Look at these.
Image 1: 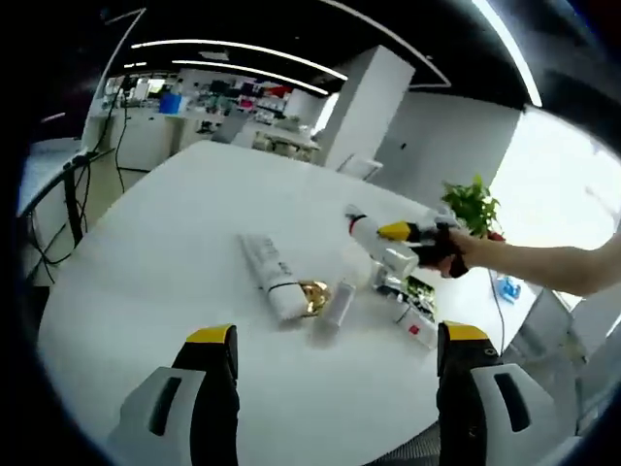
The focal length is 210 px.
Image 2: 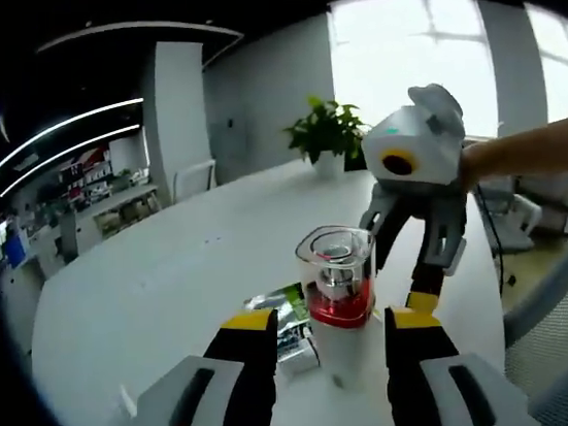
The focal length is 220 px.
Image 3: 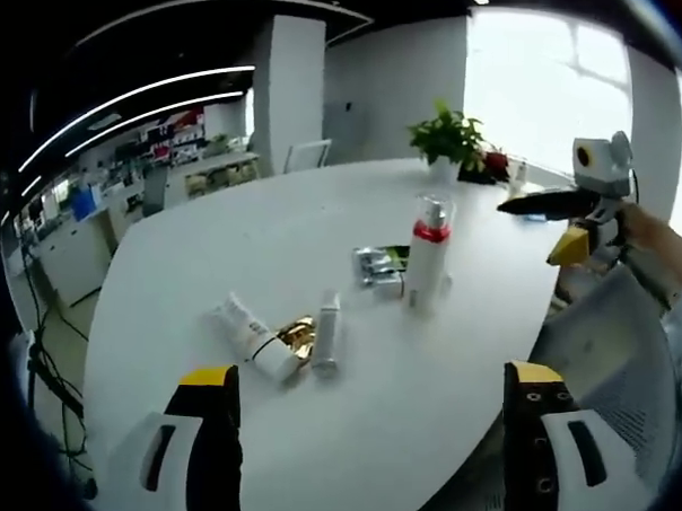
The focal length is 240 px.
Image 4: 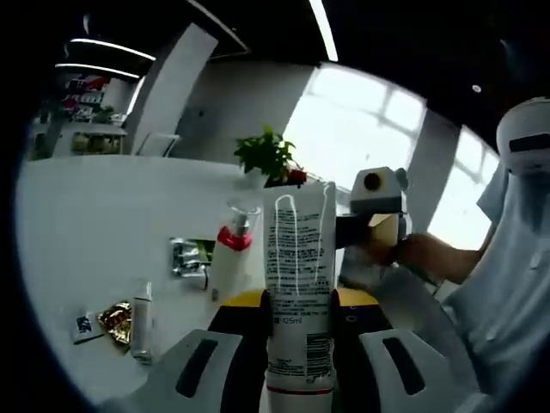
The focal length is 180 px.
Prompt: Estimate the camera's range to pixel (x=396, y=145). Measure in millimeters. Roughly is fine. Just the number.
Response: 2053

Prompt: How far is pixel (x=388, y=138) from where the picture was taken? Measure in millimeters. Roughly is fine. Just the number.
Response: 2072

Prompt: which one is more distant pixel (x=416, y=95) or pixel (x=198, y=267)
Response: pixel (x=416, y=95)

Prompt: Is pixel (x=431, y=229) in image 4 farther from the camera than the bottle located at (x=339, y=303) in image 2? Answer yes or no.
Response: yes

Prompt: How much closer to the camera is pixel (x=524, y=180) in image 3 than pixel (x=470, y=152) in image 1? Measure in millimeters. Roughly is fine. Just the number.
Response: 844

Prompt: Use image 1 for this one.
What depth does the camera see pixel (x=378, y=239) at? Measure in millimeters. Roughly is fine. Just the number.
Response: 305

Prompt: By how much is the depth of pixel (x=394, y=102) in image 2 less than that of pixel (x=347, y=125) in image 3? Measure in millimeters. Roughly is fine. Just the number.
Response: 1118

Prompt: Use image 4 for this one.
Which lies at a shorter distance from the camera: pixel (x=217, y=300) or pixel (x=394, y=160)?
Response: pixel (x=217, y=300)

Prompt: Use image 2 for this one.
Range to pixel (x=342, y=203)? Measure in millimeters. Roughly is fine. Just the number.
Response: 625

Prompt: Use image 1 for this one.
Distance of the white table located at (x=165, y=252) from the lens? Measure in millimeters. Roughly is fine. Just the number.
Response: 222

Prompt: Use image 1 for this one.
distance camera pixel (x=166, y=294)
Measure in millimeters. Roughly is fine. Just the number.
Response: 177

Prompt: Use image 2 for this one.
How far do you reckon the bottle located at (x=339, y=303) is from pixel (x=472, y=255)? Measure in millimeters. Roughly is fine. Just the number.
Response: 348

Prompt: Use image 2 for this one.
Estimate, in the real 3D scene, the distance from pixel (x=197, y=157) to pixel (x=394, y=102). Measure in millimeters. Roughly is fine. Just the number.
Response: 2349

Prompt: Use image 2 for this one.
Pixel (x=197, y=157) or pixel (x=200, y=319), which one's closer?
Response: pixel (x=200, y=319)

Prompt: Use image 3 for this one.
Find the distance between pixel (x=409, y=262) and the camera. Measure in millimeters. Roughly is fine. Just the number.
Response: 283

